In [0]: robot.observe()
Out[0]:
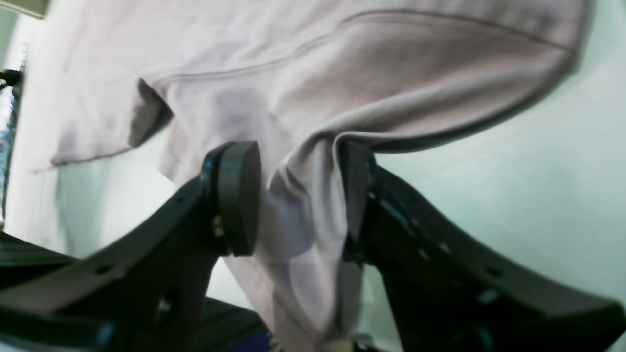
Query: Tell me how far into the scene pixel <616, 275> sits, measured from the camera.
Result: 7.3 cm
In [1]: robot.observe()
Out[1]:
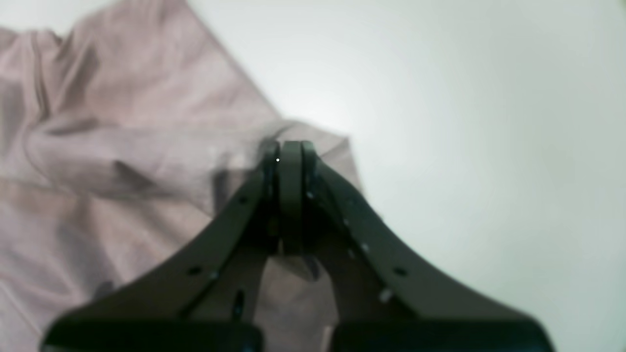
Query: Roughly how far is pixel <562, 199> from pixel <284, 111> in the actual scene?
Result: 17.3 cm
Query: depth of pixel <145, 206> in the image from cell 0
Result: 23.3 cm
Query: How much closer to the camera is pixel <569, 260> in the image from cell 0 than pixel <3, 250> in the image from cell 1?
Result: 5.1 cm
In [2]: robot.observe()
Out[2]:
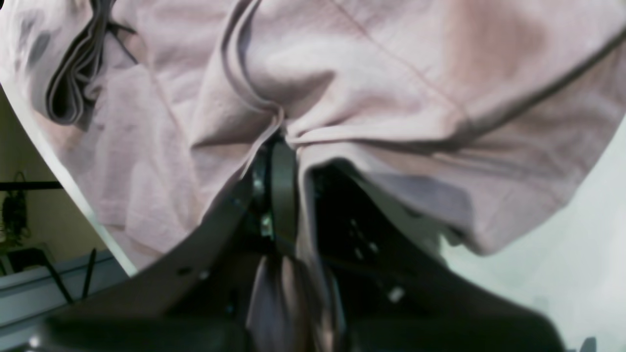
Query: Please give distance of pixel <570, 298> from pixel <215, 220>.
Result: 11.2 cm
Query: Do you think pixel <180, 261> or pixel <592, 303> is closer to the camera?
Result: pixel <180, 261>
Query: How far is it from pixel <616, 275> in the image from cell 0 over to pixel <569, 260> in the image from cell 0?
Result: 1.0 cm
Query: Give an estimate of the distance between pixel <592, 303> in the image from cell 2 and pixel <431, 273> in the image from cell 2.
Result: 6.8 cm
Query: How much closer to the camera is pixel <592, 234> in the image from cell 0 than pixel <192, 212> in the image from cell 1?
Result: 5.7 cm
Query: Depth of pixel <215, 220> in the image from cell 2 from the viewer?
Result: 7.5 cm
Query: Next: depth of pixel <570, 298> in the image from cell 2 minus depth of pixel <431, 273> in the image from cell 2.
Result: 2.6 cm
